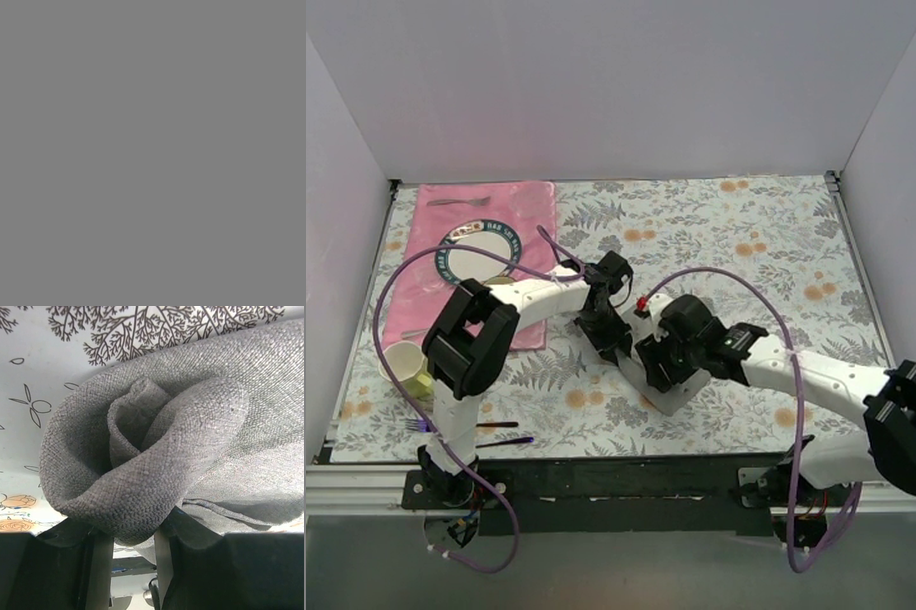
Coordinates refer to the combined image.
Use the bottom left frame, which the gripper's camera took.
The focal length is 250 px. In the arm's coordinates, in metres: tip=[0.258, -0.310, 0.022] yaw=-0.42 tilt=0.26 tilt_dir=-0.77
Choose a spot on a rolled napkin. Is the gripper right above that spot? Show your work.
Rolled napkin: pixel (192, 433)
Going straight down, the gripper lands at: (131, 482)
Offset right in the picture ~ 0.015 m
Offset up in the picture ~ 0.072 m
Picture right, in the arm's axes = (cos(yaw), sin(yaw)) = (cos(-0.42), sin(-0.42)) = (0.913, -0.408)
Picture up, in the arm's axes = (-sin(yaw), cos(yaw)) = (0.408, 0.913)
Move = offset right * picture right + offset up * picture up = 0.015 * (0.913, -0.408) + 0.072 * (0.408, 0.913) = (0.043, 0.060) m
New position = tip + move = (0.258, -0.310) + (0.043, 0.060) = (0.301, -0.250) m
Length of the move = sqrt(0.043**2 + 0.060**2) = 0.074 m
Lined up (within 0.02 m)? 0.074 >= 0.02, so no
